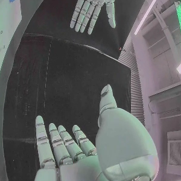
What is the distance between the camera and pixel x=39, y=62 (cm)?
About 70.4 cm.
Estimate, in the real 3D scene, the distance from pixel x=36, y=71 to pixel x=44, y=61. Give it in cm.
About 10.6 cm.
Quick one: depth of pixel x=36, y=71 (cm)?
About 68.8 cm.
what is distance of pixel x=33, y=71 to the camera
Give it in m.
About 0.676 m.
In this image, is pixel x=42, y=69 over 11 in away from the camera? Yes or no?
Yes.
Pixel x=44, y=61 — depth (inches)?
About 28.7 in.
